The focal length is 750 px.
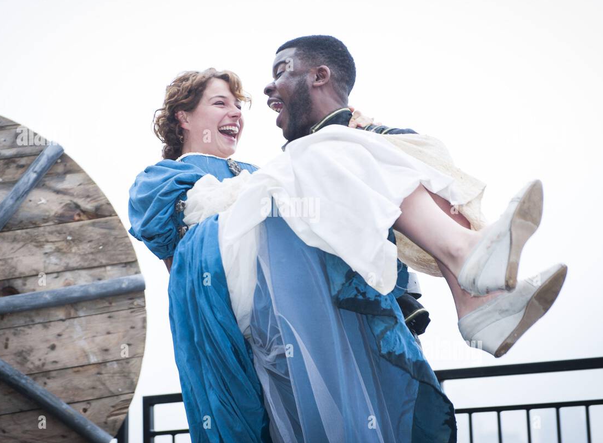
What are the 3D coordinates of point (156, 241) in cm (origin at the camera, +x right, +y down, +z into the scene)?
(-36, 5, 185)

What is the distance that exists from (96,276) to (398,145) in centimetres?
112

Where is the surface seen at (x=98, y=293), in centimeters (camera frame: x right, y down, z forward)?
(-63, 22, 231)

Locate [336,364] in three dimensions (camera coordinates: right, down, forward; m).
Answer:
(0.07, 0.29, 1.51)

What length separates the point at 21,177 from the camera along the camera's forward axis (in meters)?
2.39

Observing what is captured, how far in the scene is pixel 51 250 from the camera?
2.36m

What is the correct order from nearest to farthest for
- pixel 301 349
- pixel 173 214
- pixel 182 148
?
pixel 301 349 < pixel 173 214 < pixel 182 148

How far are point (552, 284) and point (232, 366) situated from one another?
26.4 inches

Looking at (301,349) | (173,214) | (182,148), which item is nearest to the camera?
(301,349)

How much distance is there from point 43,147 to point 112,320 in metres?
0.60

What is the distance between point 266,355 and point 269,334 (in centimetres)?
5

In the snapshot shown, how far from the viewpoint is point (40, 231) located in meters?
2.36

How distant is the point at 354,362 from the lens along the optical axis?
1.55m

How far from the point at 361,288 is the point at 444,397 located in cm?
29

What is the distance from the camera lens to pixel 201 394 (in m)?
1.64

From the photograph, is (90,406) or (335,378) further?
(90,406)

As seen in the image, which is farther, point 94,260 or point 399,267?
point 94,260

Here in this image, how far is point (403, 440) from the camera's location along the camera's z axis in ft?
5.16

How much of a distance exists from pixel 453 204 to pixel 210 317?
1.84 ft

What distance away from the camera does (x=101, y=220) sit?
237 centimetres

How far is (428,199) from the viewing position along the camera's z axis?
4.96 feet

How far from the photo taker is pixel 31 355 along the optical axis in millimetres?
2273

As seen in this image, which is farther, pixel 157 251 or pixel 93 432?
pixel 93 432
